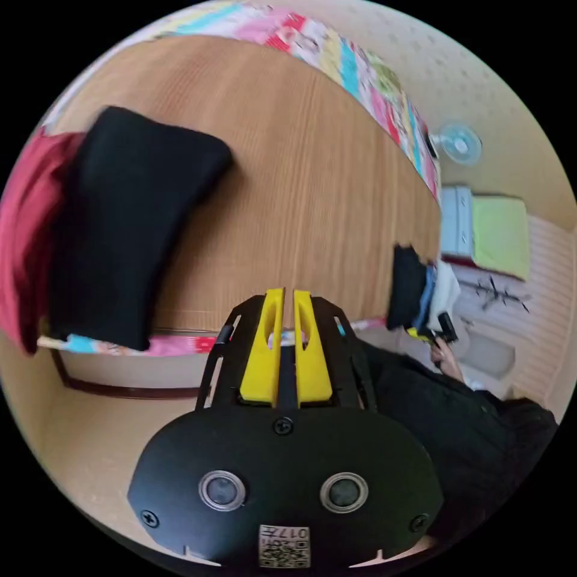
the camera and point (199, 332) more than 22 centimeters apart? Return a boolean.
true
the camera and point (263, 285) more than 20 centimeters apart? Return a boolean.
true
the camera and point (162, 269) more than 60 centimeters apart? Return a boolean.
false
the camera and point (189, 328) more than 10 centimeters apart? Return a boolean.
true
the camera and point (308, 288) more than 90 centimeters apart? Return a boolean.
false
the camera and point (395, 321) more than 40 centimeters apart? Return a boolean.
true
